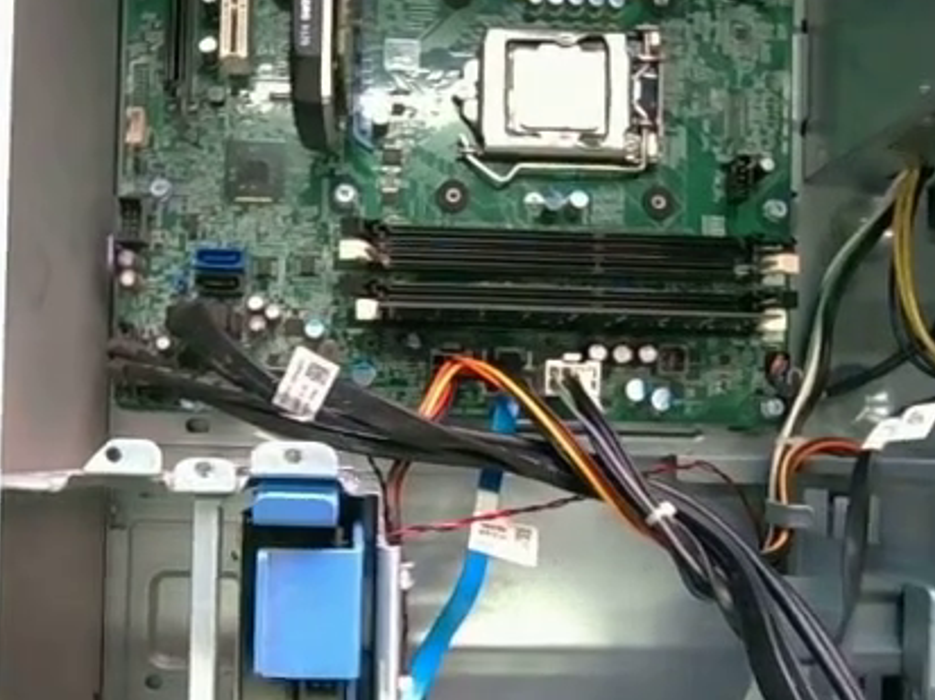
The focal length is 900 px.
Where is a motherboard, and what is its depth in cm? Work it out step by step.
Position in the image: (435, 125)
Opposite edges: (122, 145), (792, 159)
Span in the image = √((792 - 122)² + (159 - 145)²) = 670 px
True span ≈ 24.2 cm
Depth = focal length · true span / span in the image = 900 · 24.2 / 670 = 32.5 cm
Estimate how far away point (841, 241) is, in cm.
33.5
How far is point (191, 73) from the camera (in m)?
0.318
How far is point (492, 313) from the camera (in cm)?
30.4
